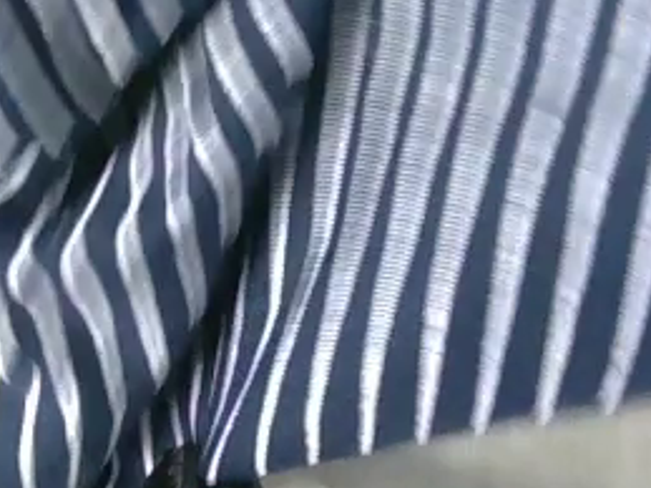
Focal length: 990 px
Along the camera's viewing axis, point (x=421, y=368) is 13 centimetres out.
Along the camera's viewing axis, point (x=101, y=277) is 13 centimetres out.
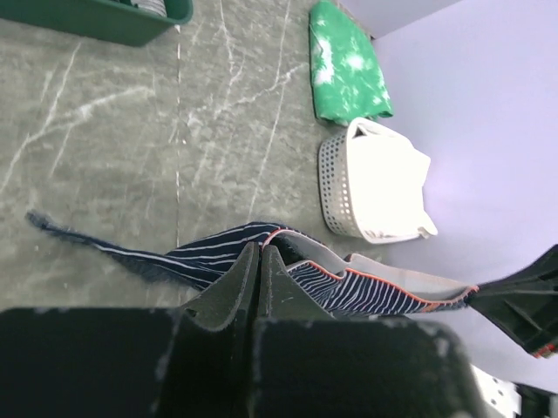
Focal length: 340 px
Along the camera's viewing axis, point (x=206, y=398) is 5 centimetres out.
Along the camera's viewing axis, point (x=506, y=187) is 74 centimetres out.
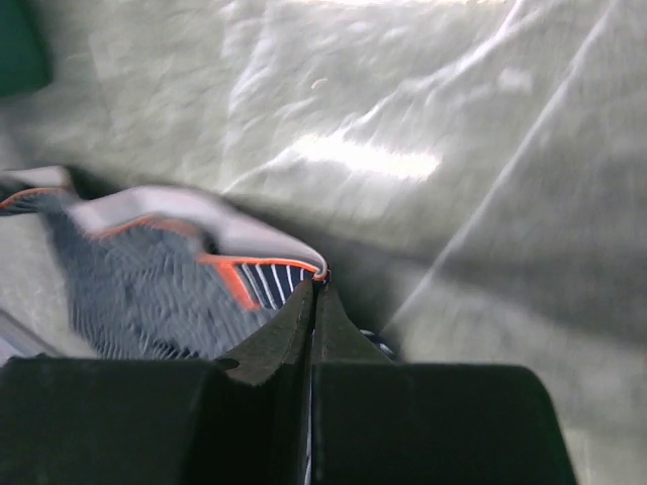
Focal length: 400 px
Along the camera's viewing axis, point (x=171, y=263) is 25 centimetres out.
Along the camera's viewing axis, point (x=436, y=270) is 15 centimetres out.
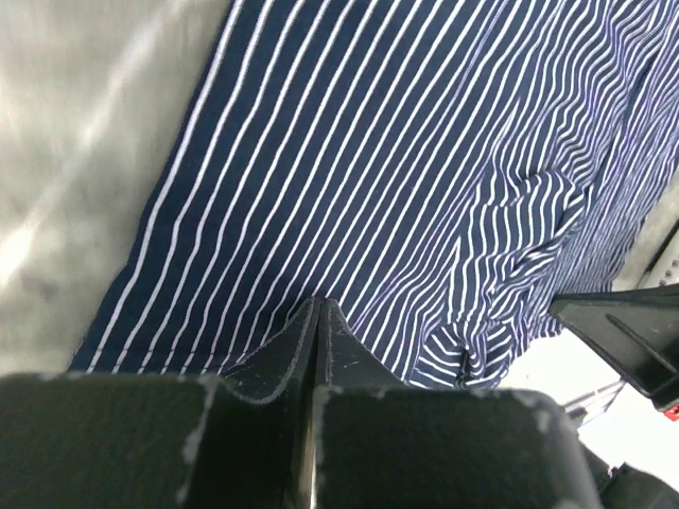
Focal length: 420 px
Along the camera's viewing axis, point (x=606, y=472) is 47 centimetres out.
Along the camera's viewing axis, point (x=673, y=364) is 25 centimetres out.
